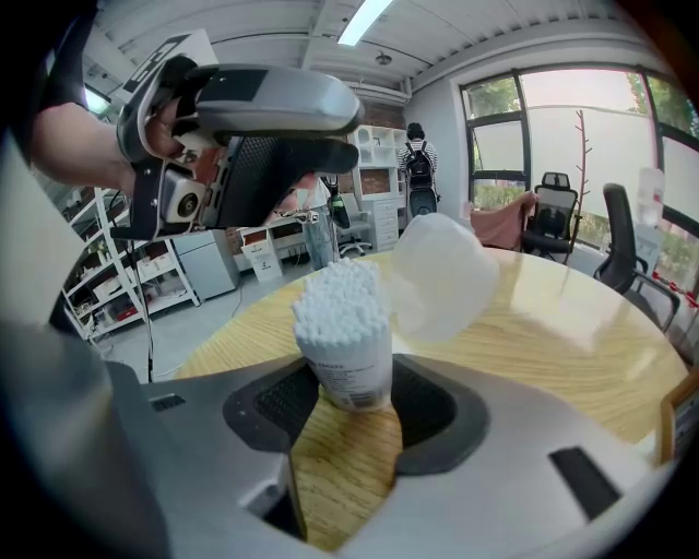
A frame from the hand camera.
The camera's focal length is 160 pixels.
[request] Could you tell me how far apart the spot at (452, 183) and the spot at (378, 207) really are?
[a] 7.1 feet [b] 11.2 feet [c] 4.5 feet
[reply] c
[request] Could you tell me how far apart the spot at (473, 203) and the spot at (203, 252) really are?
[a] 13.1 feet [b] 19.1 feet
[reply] a
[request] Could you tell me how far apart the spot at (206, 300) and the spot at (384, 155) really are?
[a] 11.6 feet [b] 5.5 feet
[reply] a
